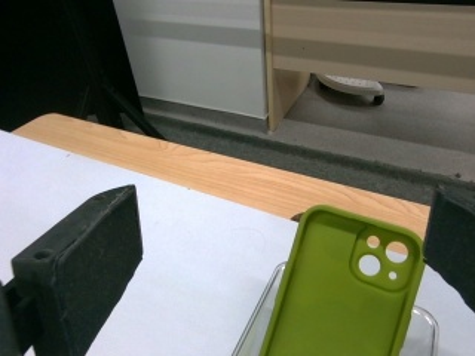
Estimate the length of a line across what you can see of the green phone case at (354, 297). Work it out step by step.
Actual span: about 7.6 cm
Opposite edges: (283, 277), (410, 313)
Span in pixels = sqrt((410 - 283)^2 + (313 - 277)^2) = 132 px
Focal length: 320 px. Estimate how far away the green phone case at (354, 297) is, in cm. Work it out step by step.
Depth = focal length * actual span / span in pixels = 320 * 7.6 / 132 = 18.4 cm
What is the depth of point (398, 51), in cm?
115.7
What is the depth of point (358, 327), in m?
0.19
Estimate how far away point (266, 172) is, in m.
0.44
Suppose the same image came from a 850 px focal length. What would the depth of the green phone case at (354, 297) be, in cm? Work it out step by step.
Depth = focal length * actual span / span in pixels = 850 * 7.6 / 132 = 48.9 cm
